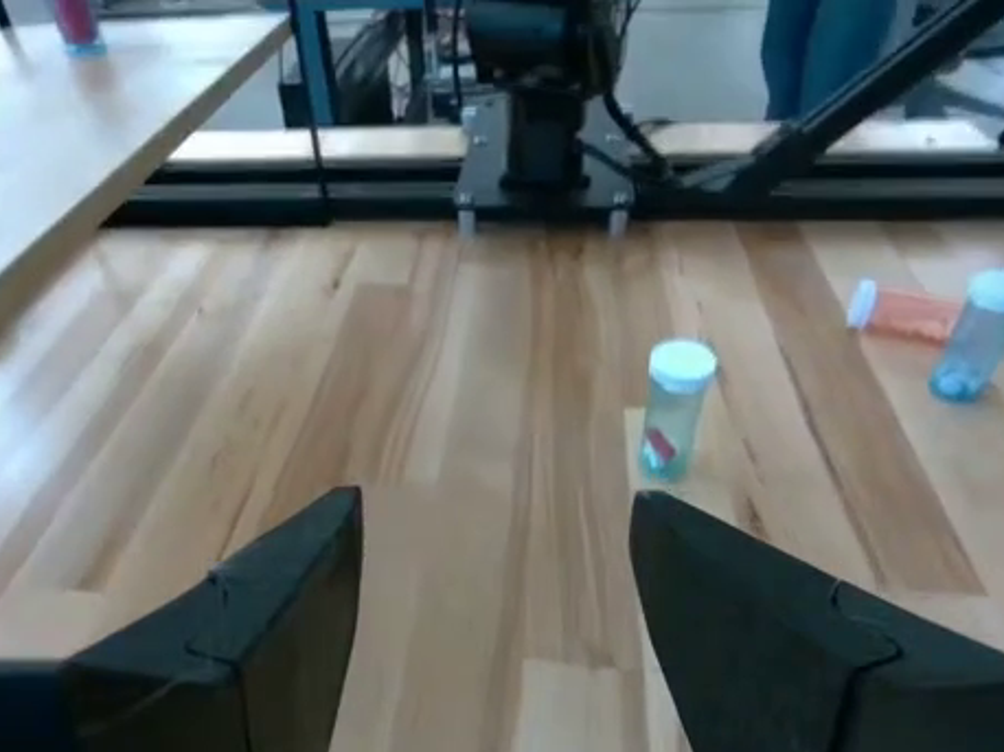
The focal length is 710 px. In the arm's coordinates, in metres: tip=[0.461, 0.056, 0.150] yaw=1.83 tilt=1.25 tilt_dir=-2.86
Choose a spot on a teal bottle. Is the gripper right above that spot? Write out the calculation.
Teal bottle: at (678, 404)
Going straight down, the gripper lands: below the picture
Gap right in the picture ~ 0.078 m
Gap up in the picture ~ 0.157 m
Picture right, in the arm's axes = (cos(yaw), sin(yaw)) = (cos(1.83), sin(1.83)) = (-0.256, 0.967)
Picture up, in the arm's axes = (-sin(yaw), cos(yaw)) = (-0.967, -0.256)
Move = gap right * picture right + gap up * picture up = 0.078 * (-0.256, 0.967) + 0.157 * (-0.967, -0.256) = (-0.172, 0.035) m
Goal = tip + move = (0.461, 0.056) + (-0.172, 0.035) = (0.289, 0.091) m
Distance to move = sqrt((-0.172)**2 + 0.035**2) = 0.176 m
Lined up (within 0.02 m)? 0.176 >= 0.02, so no
